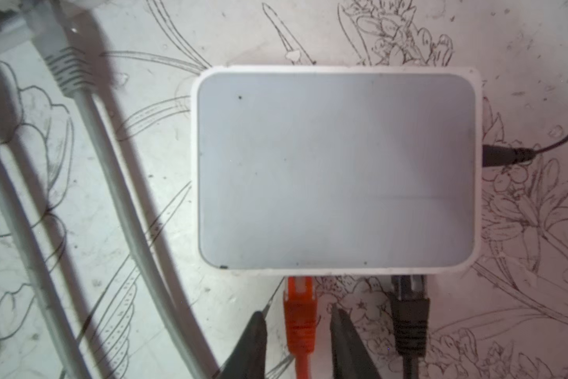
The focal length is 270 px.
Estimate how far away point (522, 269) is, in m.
0.12
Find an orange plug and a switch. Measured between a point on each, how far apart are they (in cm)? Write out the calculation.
Orange plug: pixel (300, 310), depth ≈ 10.4 cm
Switch: pixel (335, 170), depth ≈ 9.5 cm
Gap across the image ≈ 5.2 cm
Depth gap = 10.4 - 9.5 = 0.9 cm
Distance = √(gap across the image² + depth gap²) = √(5.2² + 0.9²) = 5.3 cm
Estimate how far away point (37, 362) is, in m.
0.12
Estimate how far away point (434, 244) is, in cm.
9.6
